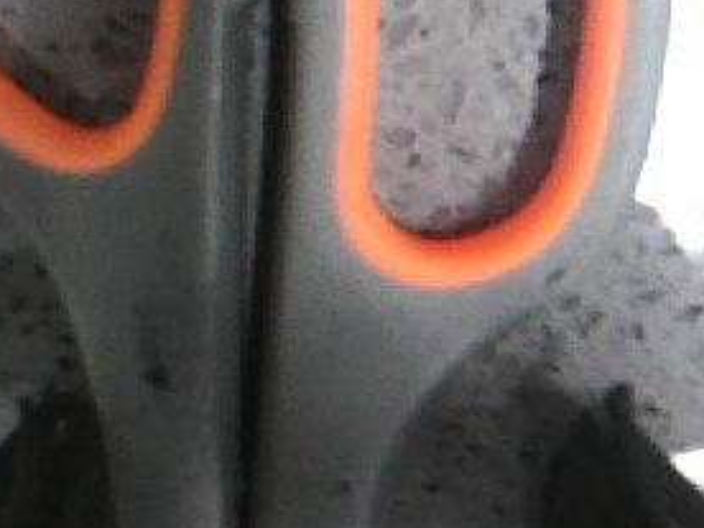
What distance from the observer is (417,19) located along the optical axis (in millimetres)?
119

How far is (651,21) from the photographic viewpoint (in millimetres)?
108

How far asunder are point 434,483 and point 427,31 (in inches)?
1.80

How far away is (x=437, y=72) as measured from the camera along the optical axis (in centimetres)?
12.0

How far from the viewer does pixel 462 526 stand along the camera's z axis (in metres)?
0.132

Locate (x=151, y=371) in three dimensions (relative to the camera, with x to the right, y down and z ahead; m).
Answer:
(-0.018, 0.010, 0.117)

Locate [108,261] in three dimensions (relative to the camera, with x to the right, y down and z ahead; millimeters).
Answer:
(-22, 0, 115)

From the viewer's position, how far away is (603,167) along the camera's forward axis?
4.38 inches

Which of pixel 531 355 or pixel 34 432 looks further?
pixel 531 355

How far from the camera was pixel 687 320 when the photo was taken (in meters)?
0.125

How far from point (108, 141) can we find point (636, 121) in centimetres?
4.7

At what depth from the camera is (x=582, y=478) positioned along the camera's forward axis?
0.365 feet

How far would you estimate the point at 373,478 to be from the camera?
0.119 metres

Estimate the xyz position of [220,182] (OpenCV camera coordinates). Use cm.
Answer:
(-1.2, -0.7, 11.4)

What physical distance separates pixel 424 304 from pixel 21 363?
0.043 m

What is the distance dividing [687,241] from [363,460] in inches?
1.49

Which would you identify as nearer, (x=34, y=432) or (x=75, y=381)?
(x=34, y=432)

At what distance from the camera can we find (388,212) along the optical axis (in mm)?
124

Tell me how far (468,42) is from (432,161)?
12mm

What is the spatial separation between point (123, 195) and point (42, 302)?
2.0 cm
